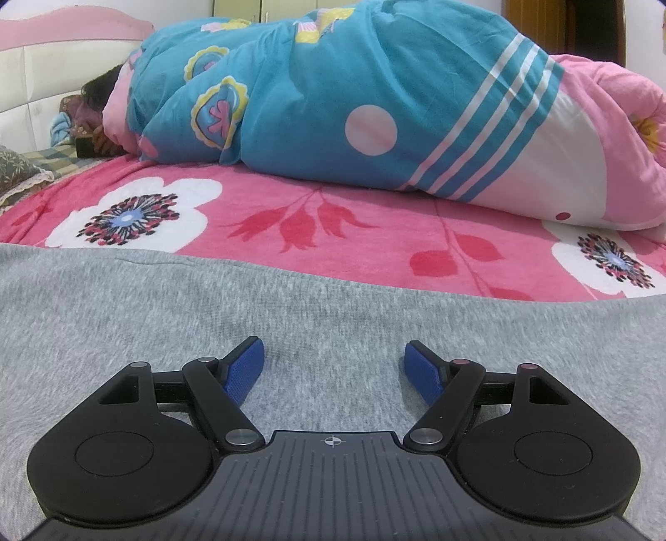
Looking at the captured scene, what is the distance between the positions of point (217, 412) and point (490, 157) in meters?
0.338

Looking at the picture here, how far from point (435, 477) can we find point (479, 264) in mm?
245

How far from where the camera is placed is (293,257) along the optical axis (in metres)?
0.255

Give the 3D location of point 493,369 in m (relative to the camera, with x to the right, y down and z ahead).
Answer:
(0.084, 0.051, 0.143)

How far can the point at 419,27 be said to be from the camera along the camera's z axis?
0.843ft

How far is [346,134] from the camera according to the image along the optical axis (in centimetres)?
32.8

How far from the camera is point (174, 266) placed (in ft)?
0.615

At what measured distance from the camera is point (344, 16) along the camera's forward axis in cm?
30.7

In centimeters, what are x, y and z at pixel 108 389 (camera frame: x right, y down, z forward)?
(-6.8, 3.5, 7.0)

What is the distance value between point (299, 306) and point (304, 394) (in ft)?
0.187

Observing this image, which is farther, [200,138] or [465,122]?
[200,138]

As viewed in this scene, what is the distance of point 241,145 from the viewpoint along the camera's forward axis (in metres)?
0.403

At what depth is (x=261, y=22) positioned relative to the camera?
4.781 feet

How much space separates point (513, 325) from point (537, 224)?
256 millimetres

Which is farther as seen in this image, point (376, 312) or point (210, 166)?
point (210, 166)

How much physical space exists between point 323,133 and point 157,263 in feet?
0.794

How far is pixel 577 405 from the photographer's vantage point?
0.060 meters

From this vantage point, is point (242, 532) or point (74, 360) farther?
point (74, 360)

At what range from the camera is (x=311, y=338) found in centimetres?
15.6

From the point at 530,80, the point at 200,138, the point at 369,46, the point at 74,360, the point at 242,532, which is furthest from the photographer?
the point at 200,138

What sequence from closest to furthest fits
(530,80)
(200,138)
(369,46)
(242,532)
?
(242,532)
(530,80)
(369,46)
(200,138)

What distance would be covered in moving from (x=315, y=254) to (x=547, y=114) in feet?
0.942

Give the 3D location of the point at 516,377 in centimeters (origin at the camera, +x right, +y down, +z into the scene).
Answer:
(5.8, 3.3, 8.3)
